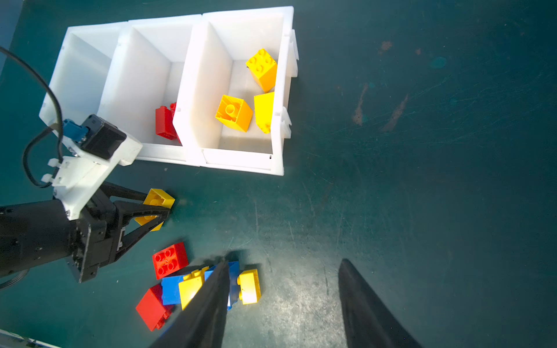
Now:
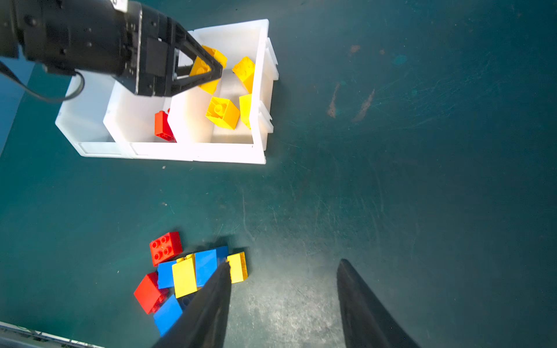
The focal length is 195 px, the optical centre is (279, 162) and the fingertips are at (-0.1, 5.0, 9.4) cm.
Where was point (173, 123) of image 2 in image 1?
[178, 126]
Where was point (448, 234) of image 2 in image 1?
[485, 264]
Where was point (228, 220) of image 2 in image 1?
[239, 233]
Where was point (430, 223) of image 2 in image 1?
[466, 251]
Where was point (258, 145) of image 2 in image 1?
[278, 155]
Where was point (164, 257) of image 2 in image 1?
[169, 271]
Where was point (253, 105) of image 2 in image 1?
[275, 111]
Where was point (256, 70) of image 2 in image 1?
[279, 69]
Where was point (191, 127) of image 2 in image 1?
[198, 129]
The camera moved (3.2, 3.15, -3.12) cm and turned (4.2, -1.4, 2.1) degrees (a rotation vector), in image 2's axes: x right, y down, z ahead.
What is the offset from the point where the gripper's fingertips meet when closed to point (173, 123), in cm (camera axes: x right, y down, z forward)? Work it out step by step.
Same point in image 1: (178, 126)
Lens distortion: small
With the camera's turn undone = (178, 126) rotated by (-4.2, 1.4, -2.1) degrees = (184, 144)
Parallax in y = 144 − 123 = 21 px
Pixels from centre = 144 − 162 = -18 px
Depth = (focal length × move down − pixels from centre × move ahead) / parallax = (195 × 3.15 − (-18) × (-3.12)) / 21 = (614.25 − 56.16) / 21 = 558.09 / 21 = 26.6 cm
Right of the camera ≈ -14.5 cm
Down from the camera ≈ -5.0 cm
Offset = (right, down, depth) − fingertips = (-14.5, -5.0, 26.6) − (-0.1, 5.0, 9.4) = (-14.4, -10.0, 17.2) cm
Would the fingertips close on that exact spot? no
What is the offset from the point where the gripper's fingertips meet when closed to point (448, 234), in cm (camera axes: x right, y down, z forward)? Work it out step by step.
Same point in image 1: (485, 264)
Lens distortion: small
With the camera's turn undone = (485, 264) rotated by (-4.2, 1.4, -2.1) degrees = (509, 278)
Parallax in x = 509 − 448 = 61 px
Pixels from centre = 509 − 279 = 230 px
Depth = (focal length × move right − pixels from centre × move ahead) / parallax = (195 × 3.2 − 230 × (-3.12)) / 61 = (624 − (-717.6)) / 61 = 1341.6 / 61 = 22.0 cm
Right of the camera ≈ 19.1 cm
Down from the camera ≈ 7.6 cm
Offset = (right, down, depth) − fingertips = (19.1, 7.6, 22.0) − (-0.1, 5.0, 9.4) = (19.2, 2.6, 12.6) cm
Would the fingertips close on that exact spot? no
